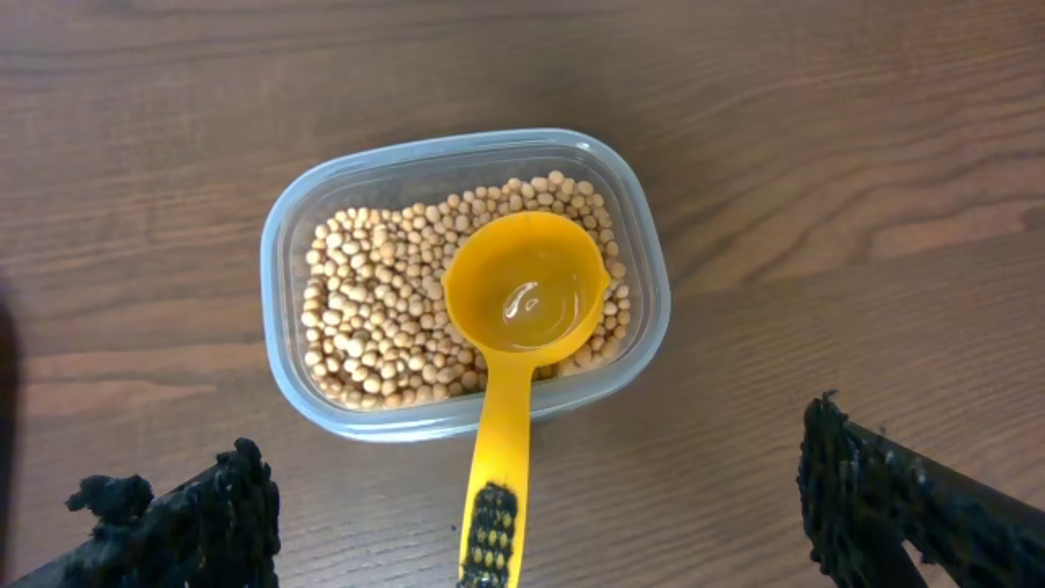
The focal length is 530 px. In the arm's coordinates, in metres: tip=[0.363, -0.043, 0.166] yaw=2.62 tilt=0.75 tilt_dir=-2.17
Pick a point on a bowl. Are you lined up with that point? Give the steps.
Bowl: pixel (394, 177)
Where the gripper would land, going straight down: (497, 477)
Error right in the picture ≈ -0.047 m
Error up in the picture ≈ 0.123 m
Picture right, in the arm's axes = (cos(yaw), sin(yaw)) = (cos(2.62), sin(2.62)) = (-0.867, 0.498)
Picture up, in the arm's axes = (-sin(yaw), cos(yaw)) = (-0.498, -0.867)
Move = error right × picture right + error up × picture up = -0.047 × (-0.867, 0.498) + 0.123 × (-0.498, -0.867) = (-0.021, -0.130) m
Target = tip + move = (0.363, -0.043) + (-0.021, -0.130) = (0.342, -0.173) m
Distance to move = √((-0.021)² + (-0.130)²) = 0.132 m
Lined up (within 0.02 m)? 0.132 ≥ 0.02, so no
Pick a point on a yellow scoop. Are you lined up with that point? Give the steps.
Yellow scoop: pixel (524, 280)
Where the gripper would land, going straight down: (497, 477)
Error right in the picture ≈ 0.011 m
Error up in the picture ≈ 0.083 m
Picture right, in the arm's axes = (cos(yaw), sin(yaw)) = (cos(2.62), sin(2.62)) = (-0.867, 0.498)
Picture up, in the arm's axes = (-sin(yaw), cos(yaw)) = (-0.498, -0.867)
Move = error right × picture right + error up × picture up = 0.011 × (-0.867, 0.498) + 0.083 × (-0.498, -0.867) = (-0.051, -0.066) m
Target = tip + move = (0.363, -0.043) + (-0.051, -0.066) = (0.312, -0.109) m
Distance to move = √((-0.051)² + (-0.066)²) = 0.083 m
Lined up (within 0.02 m)? 0.083 ≥ 0.02, so no
